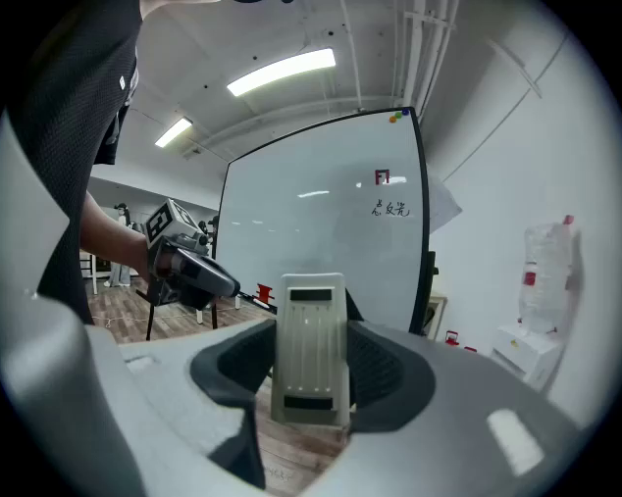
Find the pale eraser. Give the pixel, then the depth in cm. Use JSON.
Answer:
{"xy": [310, 336], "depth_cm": 9.4}

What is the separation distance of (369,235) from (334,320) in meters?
0.445

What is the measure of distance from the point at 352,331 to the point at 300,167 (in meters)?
0.712

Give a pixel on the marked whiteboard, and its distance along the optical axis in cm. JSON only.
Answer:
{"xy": [311, 227], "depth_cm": 60.3}

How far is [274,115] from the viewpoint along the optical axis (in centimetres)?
208.8

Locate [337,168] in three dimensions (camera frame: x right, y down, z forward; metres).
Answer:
(0.109, -0.327, 0.552)

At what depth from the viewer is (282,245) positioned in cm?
67.7

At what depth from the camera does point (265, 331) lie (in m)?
0.082

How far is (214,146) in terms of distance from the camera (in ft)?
8.979

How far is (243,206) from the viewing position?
842 mm

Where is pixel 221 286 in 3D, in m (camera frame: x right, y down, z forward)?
(-0.114, 0.049, 0.168)

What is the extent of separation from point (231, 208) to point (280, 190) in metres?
0.447

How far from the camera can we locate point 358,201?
510mm

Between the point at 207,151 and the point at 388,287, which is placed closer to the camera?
the point at 388,287

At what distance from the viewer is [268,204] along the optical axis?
0.734 metres

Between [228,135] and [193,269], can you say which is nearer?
[193,269]

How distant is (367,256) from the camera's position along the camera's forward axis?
490 millimetres

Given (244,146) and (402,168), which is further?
(244,146)

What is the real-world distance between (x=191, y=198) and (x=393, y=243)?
15.300 feet
